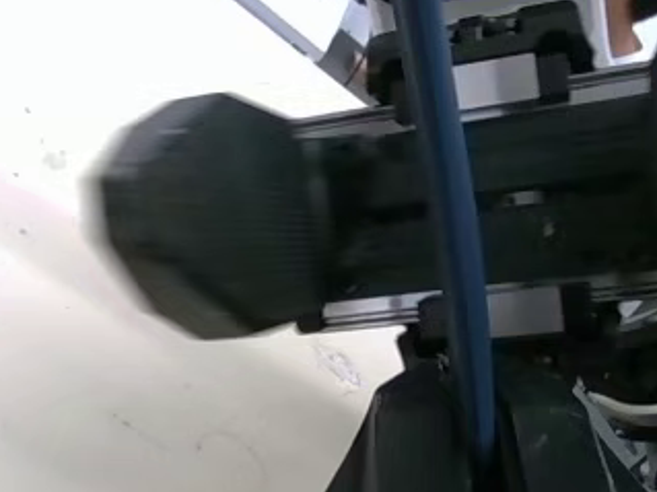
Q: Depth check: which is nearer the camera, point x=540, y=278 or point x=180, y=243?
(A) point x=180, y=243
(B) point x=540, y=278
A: (A) point x=180, y=243
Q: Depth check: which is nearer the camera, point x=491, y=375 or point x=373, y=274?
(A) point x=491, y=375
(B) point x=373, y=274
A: (A) point x=491, y=375
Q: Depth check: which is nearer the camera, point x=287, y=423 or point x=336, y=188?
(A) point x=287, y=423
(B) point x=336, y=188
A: (B) point x=336, y=188
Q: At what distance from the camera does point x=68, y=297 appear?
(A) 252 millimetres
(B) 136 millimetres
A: (A) 252 millimetres
